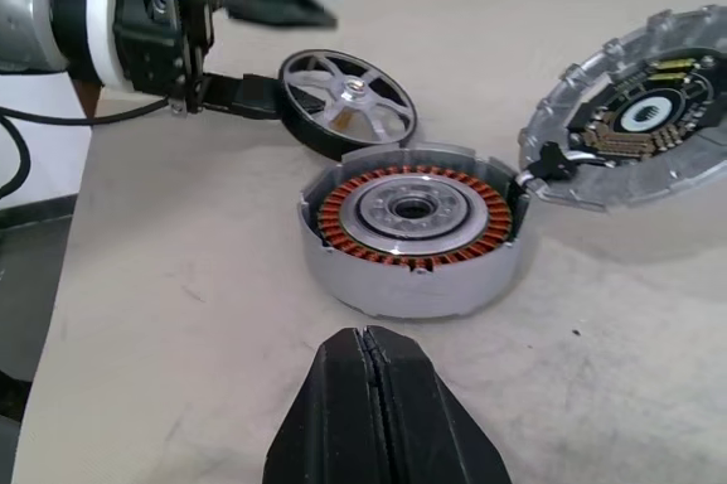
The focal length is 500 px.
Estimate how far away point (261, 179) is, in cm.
26.8
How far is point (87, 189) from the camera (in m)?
0.286
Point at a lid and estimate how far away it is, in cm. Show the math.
Pixel: (635, 112)
Endpoints: (623, 38), (623, 203)
Size in pixels = 203 − 38 = 165 px
Real size ≈ 5.8 cm
Distance from the camera = focal length × real size ÷ size in pixels = 500 × 5.8 ÷ 165 = 17.6 cm
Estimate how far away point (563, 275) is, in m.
0.196
